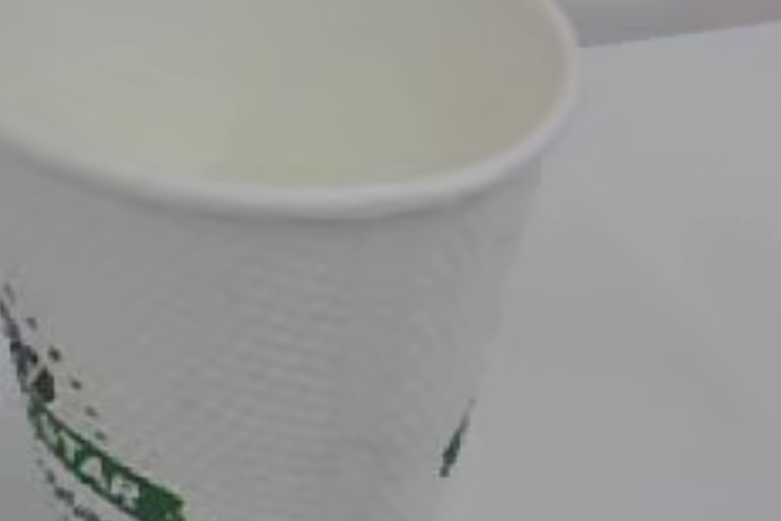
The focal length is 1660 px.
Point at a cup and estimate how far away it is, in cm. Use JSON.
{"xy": [234, 326], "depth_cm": 20.3}
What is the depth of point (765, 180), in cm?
41.9
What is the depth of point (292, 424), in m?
0.216
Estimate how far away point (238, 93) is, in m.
0.268
